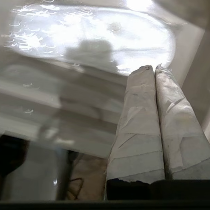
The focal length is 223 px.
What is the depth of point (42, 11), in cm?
35.6
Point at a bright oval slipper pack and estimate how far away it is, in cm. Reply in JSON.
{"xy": [92, 39], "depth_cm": 36.8}
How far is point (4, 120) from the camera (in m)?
0.221
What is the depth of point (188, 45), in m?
0.422
